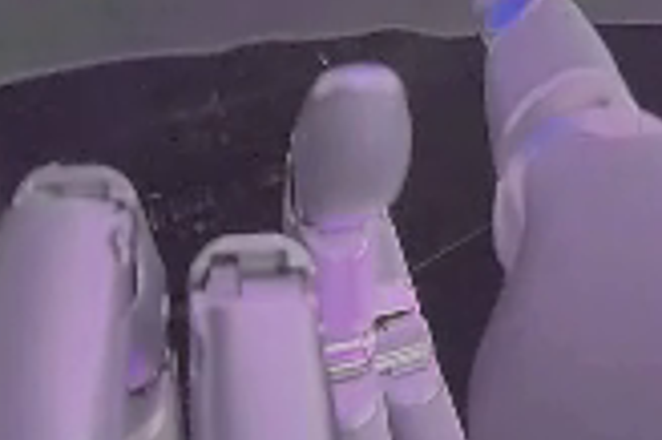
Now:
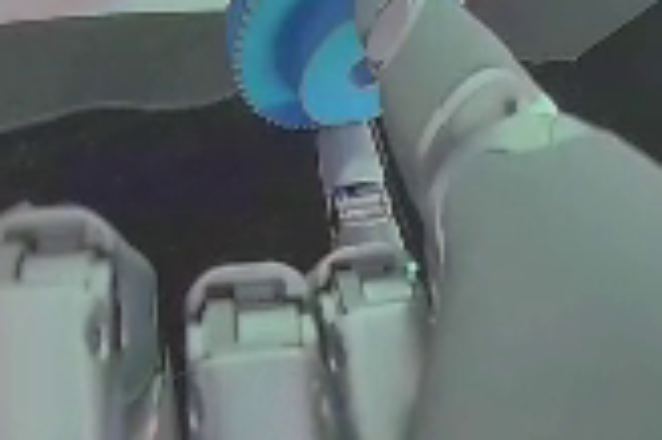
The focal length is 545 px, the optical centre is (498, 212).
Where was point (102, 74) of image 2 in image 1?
out of view
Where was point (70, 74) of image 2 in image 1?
out of view
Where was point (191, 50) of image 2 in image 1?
out of view
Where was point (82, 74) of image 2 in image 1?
out of view
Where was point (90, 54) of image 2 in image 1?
out of view
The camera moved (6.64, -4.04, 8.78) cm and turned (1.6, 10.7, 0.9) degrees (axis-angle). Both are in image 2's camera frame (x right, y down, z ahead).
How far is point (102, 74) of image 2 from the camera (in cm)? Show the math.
In image 1: out of view, so can't triangulate
Depth by eye ≈ 19.2 cm
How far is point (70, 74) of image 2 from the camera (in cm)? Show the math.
In image 1: out of view, so can't triangulate
Depth by eye ≈ 17.6 cm
